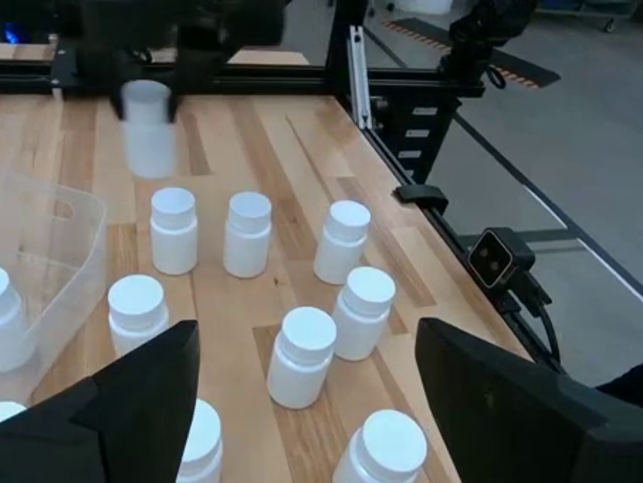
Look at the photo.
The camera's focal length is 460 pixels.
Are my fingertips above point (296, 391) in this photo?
Yes.
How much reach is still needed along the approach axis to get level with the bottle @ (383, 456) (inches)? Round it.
Around 4 in forward.
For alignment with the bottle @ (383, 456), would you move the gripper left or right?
Hmm, right.
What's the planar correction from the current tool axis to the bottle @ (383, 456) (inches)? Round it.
Go 2 in right and 5 in down.
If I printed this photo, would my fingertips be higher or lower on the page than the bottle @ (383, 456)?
In the photo, the fingertips appear higher than the bottle @ (383, 456).
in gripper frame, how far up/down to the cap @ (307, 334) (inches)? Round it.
You'd move 4 in down.
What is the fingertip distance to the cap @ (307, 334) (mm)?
My estimate: 187 mm.
